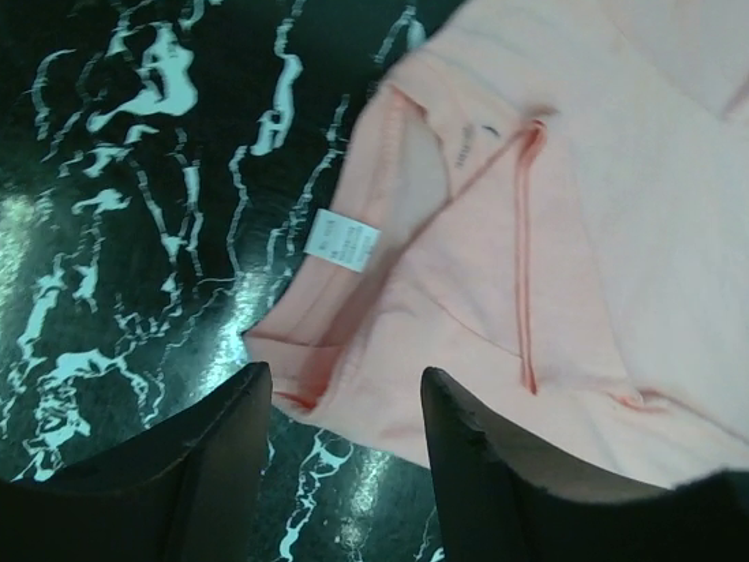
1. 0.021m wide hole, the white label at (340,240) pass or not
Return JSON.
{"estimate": false}
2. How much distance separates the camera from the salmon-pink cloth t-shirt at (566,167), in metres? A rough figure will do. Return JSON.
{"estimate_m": 0.34}
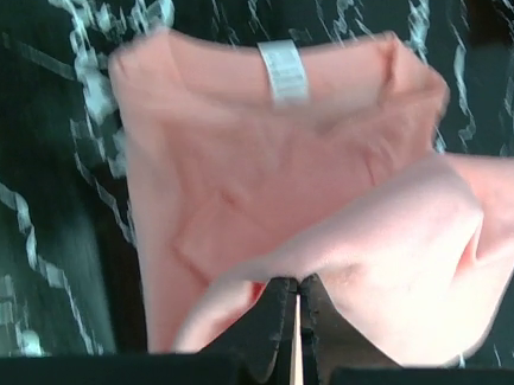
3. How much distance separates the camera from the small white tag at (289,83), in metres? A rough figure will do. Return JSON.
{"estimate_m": 0.28}
